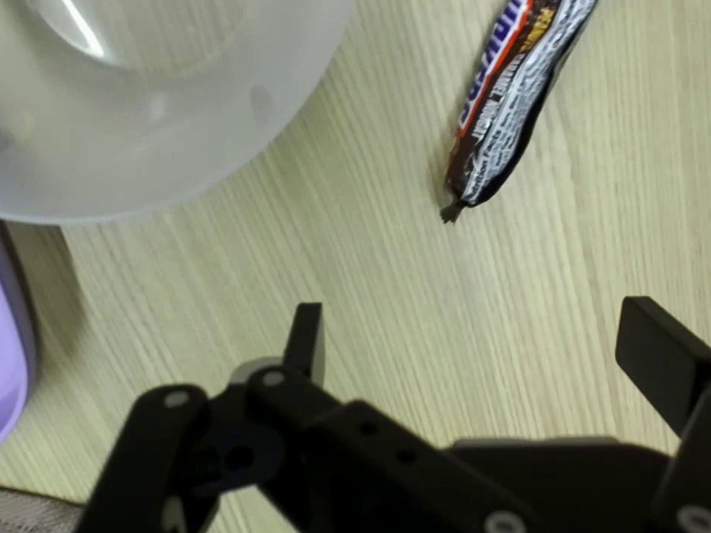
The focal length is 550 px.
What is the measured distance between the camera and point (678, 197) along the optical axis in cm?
26.8

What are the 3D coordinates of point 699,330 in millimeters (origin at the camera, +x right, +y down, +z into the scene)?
(186, 34, 292)

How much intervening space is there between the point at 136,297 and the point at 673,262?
0.279 meters

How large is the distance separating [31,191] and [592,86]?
0.778 ft

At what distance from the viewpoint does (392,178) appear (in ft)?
0.870

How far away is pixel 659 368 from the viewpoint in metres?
0.134

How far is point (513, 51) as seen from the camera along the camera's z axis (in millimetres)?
228

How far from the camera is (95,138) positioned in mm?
255

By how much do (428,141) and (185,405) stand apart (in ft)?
0.620

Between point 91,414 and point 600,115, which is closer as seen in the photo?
point 600,115

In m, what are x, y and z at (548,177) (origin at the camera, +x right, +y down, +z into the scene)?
(0.094, -0.044, 0.265)

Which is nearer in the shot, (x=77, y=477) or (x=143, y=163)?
(x=143, y=163)

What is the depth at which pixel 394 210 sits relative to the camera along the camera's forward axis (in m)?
0.270

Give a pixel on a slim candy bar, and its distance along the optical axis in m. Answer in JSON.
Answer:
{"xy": [508, 94], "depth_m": 0.226}

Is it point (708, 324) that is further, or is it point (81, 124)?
point (708, 324)

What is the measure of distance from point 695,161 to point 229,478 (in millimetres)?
264

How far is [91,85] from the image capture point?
25.0cm

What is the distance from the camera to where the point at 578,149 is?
26.0cm
